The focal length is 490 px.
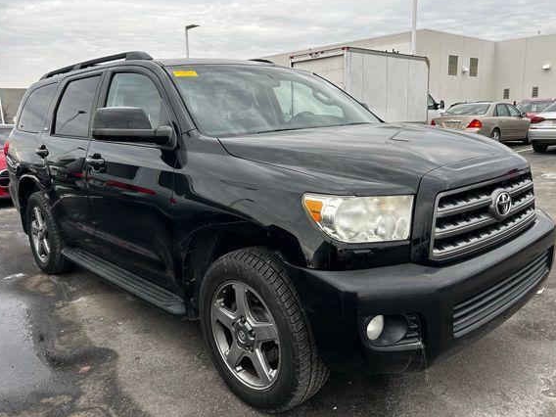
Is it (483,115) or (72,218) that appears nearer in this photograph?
(72,218)

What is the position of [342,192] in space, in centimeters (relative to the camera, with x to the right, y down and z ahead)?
(27, -7, 207)

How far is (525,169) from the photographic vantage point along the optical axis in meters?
2.77

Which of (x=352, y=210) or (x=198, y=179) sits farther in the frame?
(x=198, y=179)

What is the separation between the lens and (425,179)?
2135 millimetres

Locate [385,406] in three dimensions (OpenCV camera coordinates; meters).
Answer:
(0.56, 1.03, 2.51)

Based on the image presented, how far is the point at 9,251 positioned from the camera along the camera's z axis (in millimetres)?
5900

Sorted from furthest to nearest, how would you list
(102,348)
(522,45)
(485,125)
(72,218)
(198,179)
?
1. (522,45)
2. (485,125)
3. (72,218)
4. (102,348)
5. (198,179)

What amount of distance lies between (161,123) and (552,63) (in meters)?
41.3

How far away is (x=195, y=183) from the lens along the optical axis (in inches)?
103

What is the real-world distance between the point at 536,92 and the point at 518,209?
41.1m

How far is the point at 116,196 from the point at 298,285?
1672 millimetres

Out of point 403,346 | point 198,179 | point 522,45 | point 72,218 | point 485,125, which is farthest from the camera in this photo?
point 522,45

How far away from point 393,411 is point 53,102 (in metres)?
3.87

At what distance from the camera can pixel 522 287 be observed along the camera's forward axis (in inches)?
100

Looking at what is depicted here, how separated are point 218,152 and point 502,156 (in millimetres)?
1542

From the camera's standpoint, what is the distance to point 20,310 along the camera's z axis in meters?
3.98

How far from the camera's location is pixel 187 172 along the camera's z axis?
268 cm

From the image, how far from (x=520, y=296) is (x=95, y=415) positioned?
228cm

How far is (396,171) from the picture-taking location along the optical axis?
85.6 inches

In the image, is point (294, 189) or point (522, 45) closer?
point (294, 189)

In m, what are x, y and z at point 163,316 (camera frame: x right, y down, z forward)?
(-0.88, 0.84, 3.74)

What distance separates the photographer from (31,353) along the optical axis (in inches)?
127
